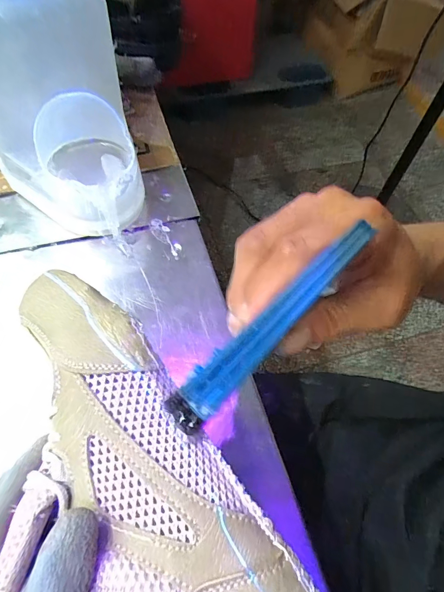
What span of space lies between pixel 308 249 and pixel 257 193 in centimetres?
131.4

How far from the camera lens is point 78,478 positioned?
7.32 inches

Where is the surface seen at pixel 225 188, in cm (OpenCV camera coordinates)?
(1.5, -40.7, 140.9)

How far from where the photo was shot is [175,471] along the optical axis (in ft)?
0.613

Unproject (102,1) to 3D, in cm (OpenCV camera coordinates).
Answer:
(-10.3, -25.5, 32.2)

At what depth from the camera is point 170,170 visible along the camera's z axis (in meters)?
0.450

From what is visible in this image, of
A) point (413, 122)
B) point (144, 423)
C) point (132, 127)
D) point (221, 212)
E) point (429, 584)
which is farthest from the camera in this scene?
point (413, 122)

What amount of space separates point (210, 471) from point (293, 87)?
160.9 cm

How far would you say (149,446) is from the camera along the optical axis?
0.629ft

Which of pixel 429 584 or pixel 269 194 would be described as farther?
pixel 269 194

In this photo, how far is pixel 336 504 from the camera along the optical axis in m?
0.354

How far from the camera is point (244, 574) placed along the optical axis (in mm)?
165

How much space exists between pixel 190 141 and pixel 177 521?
161.6 centimetres

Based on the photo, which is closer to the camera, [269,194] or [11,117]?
[11,117]

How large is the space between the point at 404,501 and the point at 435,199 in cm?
140.1

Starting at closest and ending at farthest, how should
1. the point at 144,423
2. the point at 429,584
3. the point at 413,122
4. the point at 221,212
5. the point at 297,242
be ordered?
the point at 297,242, the point at 144,423, the point at 429,584, the point at 221,212, the point at 413,122

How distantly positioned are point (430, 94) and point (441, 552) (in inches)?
74.50

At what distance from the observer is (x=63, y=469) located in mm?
190

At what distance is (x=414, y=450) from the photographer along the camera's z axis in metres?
0.336

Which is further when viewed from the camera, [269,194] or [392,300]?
[269,194]

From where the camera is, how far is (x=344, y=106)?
1532 mm

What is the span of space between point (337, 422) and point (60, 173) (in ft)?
1.307

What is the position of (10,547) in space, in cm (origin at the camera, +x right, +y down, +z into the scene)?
(-9.2, 11.0, 16.2)
